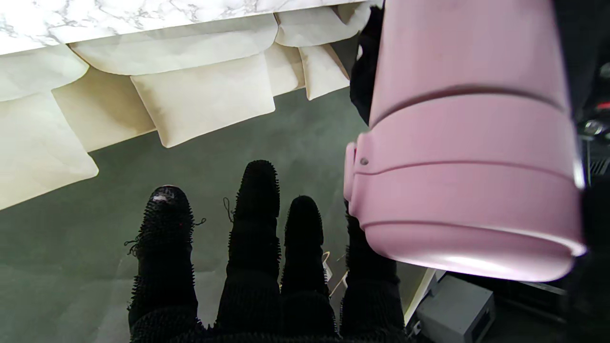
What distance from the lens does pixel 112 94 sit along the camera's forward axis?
473mm

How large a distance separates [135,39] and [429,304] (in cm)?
252.5

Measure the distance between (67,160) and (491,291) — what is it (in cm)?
269.0

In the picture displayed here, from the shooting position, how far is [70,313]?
15.91 inches

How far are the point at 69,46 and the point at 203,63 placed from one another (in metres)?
0.23

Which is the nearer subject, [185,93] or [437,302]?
[185,93]

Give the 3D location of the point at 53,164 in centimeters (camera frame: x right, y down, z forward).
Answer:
(-39.1, -1.7, 41.0)

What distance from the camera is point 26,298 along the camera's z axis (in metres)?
0.37

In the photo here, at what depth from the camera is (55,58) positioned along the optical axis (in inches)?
16.08

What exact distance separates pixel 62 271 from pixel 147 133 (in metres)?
0.27

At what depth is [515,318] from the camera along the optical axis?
2.07m

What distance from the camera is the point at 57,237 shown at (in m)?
0.41

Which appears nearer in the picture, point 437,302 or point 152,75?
point 152,75

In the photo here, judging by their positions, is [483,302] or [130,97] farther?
[483,302]

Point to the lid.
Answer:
(466, 190)

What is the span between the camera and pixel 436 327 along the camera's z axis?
2.04m

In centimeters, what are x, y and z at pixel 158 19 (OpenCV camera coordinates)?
(-19.1, -21.2, 35.2)

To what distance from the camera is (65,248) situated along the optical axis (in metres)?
0.41
